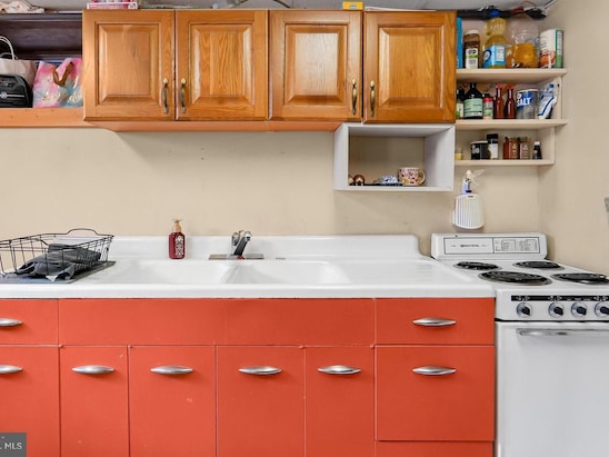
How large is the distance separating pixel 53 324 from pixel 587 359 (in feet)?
6.21

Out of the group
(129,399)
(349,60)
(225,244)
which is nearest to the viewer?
(129,399)

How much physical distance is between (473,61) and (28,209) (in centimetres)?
238

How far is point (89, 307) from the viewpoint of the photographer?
151 cm

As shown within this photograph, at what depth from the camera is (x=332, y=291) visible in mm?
1512

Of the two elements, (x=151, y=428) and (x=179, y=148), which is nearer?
(x=151, y=428)

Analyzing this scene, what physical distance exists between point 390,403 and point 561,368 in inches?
24.0

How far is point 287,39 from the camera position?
1.84 m

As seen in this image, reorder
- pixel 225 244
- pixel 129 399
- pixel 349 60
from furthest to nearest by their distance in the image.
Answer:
pixel 225 244, pixel 349 60, pixel 129 399

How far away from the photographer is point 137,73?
1828 millimetres

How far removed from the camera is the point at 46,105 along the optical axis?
7.03 ft

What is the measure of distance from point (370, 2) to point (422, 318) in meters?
1.61

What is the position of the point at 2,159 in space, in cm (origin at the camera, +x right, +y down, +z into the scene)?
(-156, -36, 219)

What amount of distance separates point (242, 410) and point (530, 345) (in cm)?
105

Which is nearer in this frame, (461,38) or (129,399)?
(129,399)

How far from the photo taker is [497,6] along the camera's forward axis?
214 cm

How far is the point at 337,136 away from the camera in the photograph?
209 centimetres

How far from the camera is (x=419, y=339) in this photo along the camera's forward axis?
152 cm

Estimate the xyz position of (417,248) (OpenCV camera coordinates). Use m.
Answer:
(0.59, 0.11, 2.21)

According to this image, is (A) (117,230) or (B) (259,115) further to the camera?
(A) (117,230)

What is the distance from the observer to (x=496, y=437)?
4.96ft

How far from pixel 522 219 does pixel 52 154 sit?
251cm

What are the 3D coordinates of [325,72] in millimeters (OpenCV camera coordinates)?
(91, -685, 1852)
